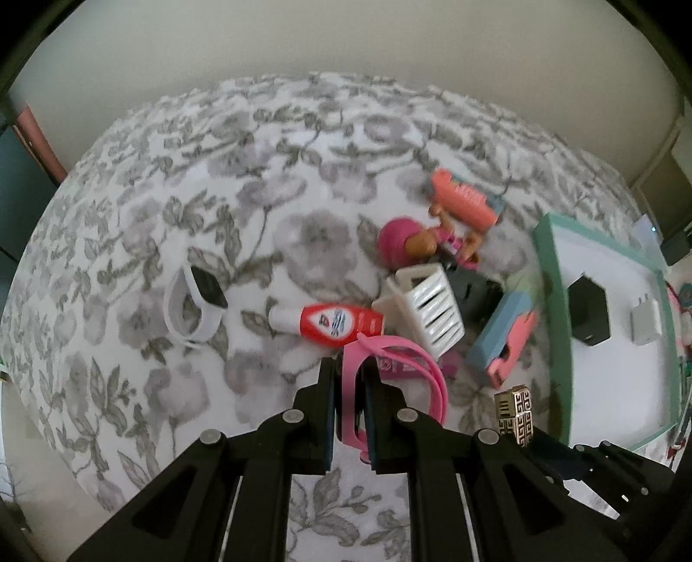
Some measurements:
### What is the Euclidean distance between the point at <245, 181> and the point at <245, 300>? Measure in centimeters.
13.1 cm

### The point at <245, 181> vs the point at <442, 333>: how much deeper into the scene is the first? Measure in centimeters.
9.3 cm

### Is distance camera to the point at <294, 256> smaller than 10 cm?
nope

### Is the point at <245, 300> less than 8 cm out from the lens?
nope

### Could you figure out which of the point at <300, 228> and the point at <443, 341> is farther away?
the point at <300, 228>

